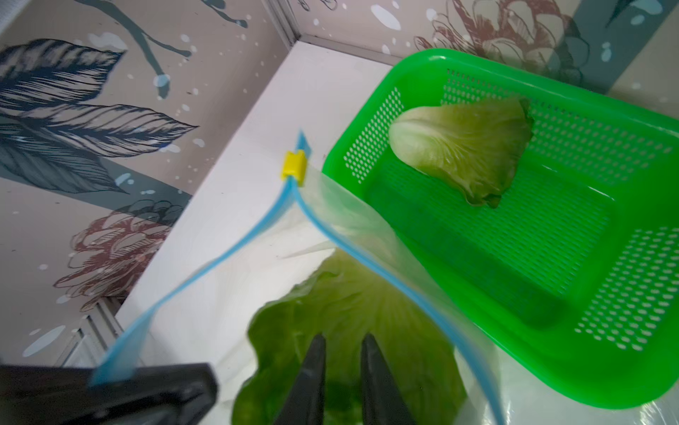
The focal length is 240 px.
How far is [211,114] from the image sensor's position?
0.55 metres

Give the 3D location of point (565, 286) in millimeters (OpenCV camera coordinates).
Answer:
(280, 89, 296)

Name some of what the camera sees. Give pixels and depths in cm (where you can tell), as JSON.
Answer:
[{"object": "yellow slider", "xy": [294, 165]}, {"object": "green leaves", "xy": [349, 305]}, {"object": "green basket", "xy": [550, 257], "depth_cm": 30.8}]

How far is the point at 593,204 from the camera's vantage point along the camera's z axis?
1.018 ft

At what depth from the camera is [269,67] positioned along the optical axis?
618 mm

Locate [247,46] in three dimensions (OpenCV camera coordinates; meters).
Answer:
(-0.217, -0.355, 0.554)

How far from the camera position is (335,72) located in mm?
513

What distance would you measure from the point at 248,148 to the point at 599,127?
0.56 metres

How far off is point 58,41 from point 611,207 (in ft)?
2.57

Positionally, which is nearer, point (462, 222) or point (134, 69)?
point (462, 222)

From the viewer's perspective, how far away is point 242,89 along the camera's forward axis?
0.59 meters

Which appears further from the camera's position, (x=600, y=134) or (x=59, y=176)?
(x=59, y=176)

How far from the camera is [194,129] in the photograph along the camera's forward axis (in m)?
0.54

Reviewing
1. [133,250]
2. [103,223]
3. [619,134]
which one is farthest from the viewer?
[133,250]

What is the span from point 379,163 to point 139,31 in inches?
17.97

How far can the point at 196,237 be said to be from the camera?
1.630ft

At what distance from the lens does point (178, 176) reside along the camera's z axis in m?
0.55

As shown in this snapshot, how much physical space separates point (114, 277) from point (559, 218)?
2.753ft
